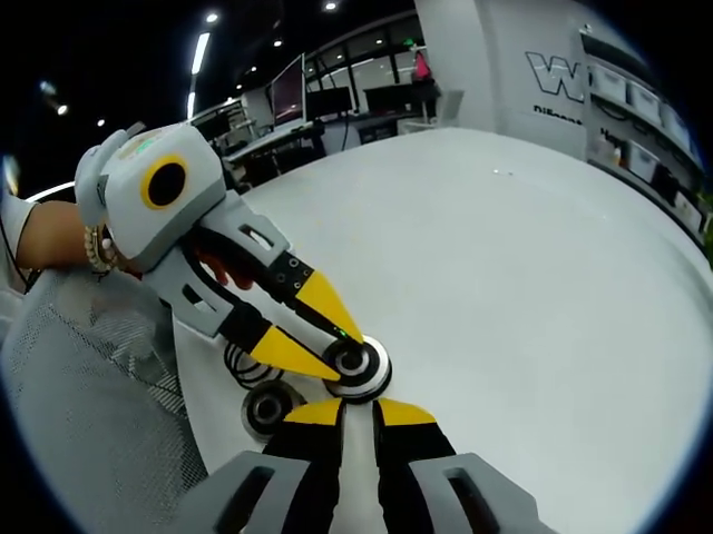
Please verify whether the lens is less than 10 inches from the spot at (211, 327).
Yes
Please verify whether the lens is less than 40 inches from the spot at (408, 156).
Yes
Please verify whether the lens is less than 4 inches from the spot at (400, 398).
No
Please verify whether the lens is less than 5 inches from the spot at (510, 193).
No
Please verify whether the lens is less than 40 inches from the spot at (480, 119).
No
Please verify whether the lens is less than 2 inches from the spot at (202, 434).
No
